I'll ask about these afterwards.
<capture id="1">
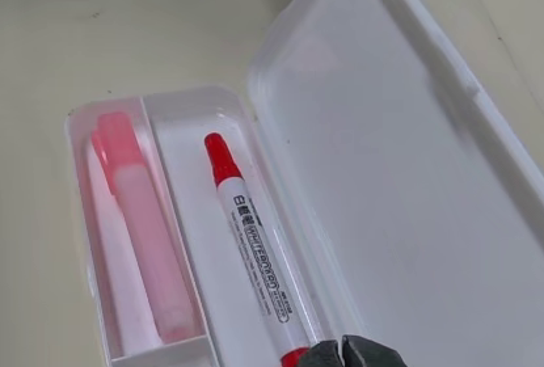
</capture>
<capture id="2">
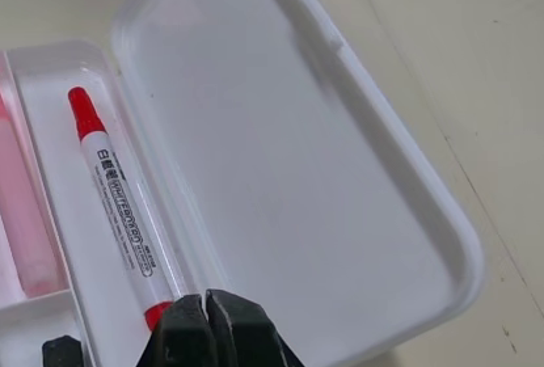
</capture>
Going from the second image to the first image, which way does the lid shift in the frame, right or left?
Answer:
Right
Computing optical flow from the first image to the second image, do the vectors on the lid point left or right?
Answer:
Left
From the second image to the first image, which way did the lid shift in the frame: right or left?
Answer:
Right
